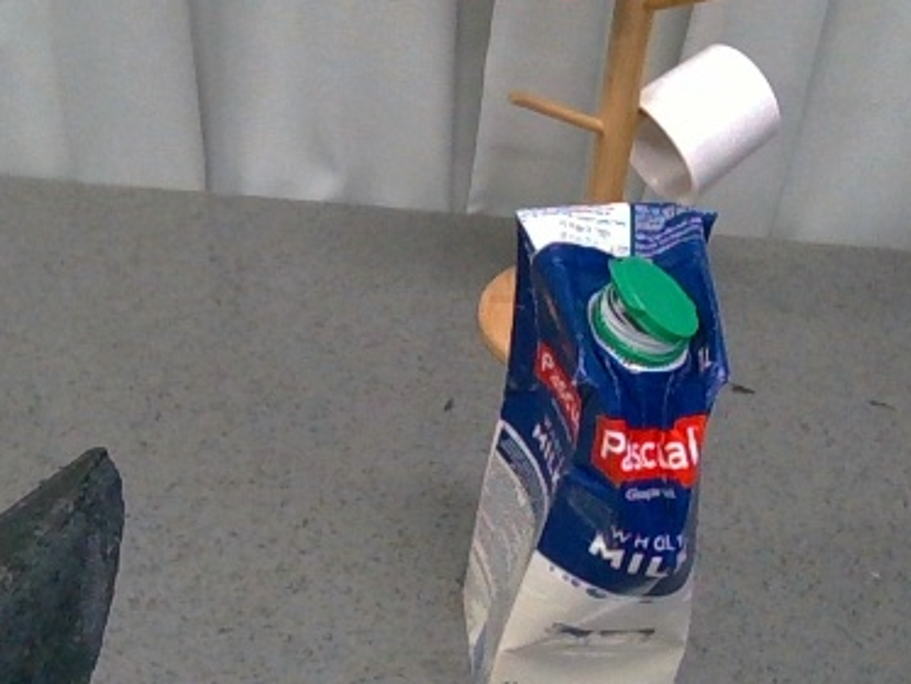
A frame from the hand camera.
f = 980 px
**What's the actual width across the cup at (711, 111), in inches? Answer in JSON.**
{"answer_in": 3.3}

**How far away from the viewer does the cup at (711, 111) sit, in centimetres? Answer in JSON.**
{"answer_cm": 52.2}

